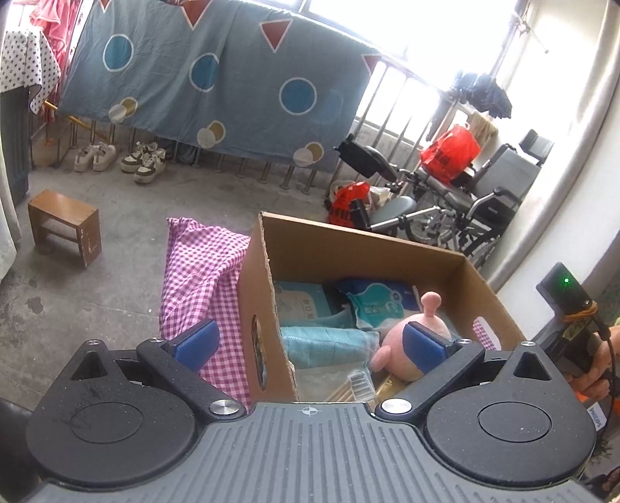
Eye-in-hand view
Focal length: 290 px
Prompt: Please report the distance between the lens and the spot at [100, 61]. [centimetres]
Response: 96.3

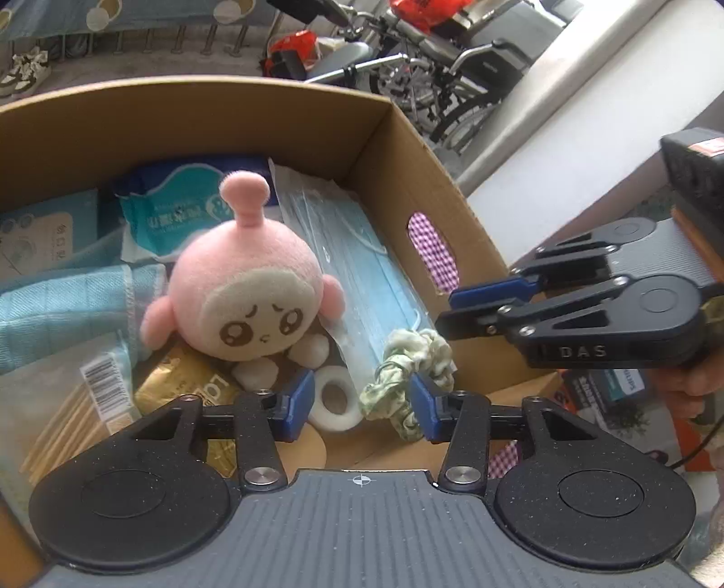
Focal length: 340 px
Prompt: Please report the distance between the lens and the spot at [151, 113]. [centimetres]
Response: 17.5

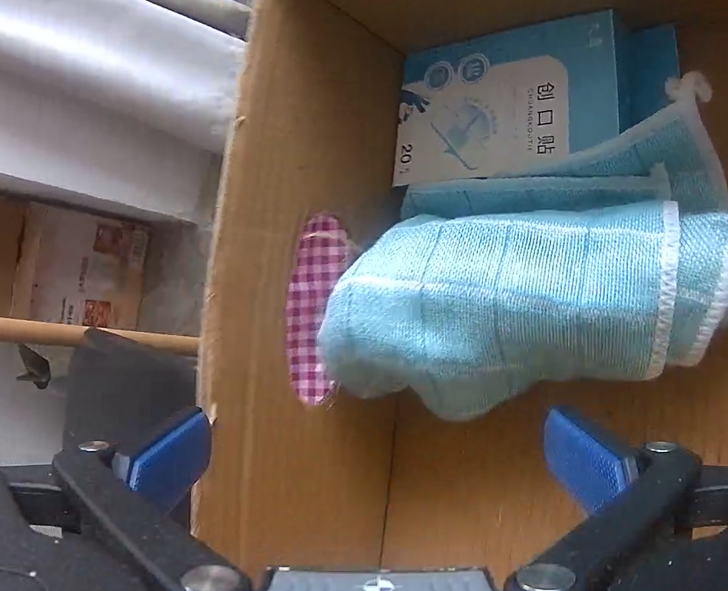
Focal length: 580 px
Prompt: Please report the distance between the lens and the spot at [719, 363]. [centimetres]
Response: 18.5

